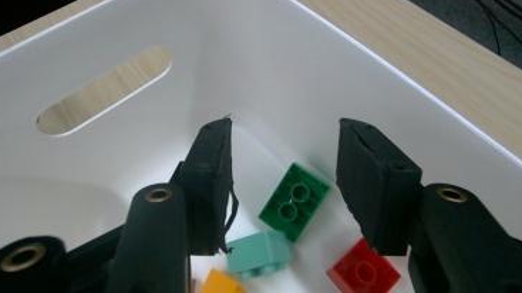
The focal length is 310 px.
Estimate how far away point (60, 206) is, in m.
0.199
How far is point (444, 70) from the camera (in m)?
0.307
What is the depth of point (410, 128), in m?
0.132
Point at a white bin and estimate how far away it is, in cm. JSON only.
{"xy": [268, 67], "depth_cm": 19.2}
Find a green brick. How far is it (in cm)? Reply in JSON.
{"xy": [289, 211], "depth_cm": 21.6}
